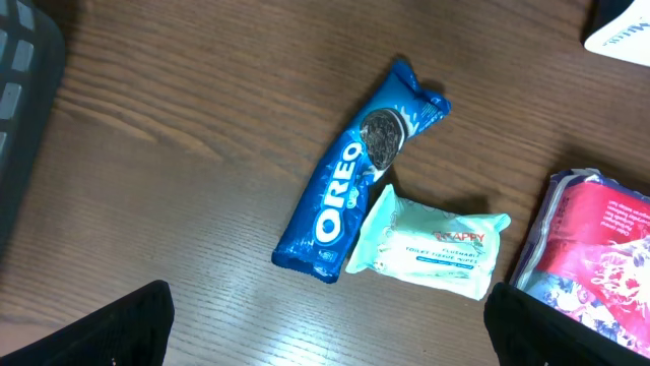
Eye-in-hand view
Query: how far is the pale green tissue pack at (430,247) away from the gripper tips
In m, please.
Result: 0.186 meters
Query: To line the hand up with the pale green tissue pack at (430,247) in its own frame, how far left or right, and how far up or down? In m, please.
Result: 0.081 meters to the right, then 0.088 meters down
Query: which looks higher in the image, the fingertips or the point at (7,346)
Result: the fingertips
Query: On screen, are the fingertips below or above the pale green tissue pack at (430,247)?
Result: below
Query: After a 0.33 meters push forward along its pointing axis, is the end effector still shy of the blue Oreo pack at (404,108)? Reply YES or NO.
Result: NO
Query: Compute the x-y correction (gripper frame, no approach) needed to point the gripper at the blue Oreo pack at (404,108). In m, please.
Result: 0.061 meters to the right, then 0.011 meters up
